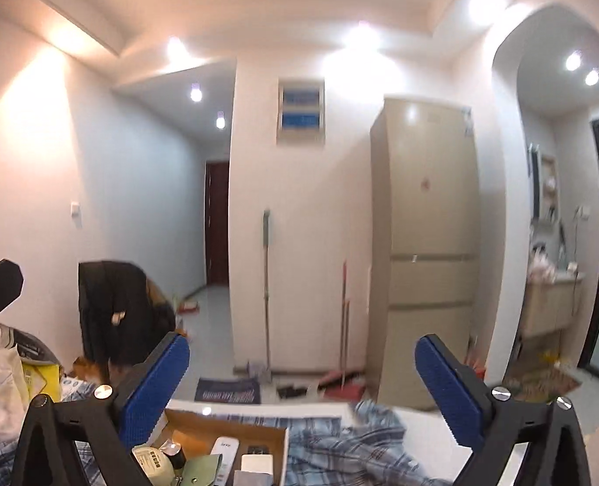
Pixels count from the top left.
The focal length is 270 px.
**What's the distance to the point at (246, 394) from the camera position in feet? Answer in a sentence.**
The image puts the point at (246, 394) at a depth of 5.1 feet.

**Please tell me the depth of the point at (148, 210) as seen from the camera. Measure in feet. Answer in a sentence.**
From the lens, the point at (148, 210) is about 8.9 feet away.

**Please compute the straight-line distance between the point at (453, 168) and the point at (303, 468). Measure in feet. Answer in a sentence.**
Measured in 3D, the distance from the point at (453, 168) to the point at (303, 468) is 4.5 feet.

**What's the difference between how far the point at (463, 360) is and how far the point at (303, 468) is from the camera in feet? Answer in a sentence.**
From the viewpoint, the point at (463, 360) is farther than the point at (303, 468) by approximately 3.1 feet.

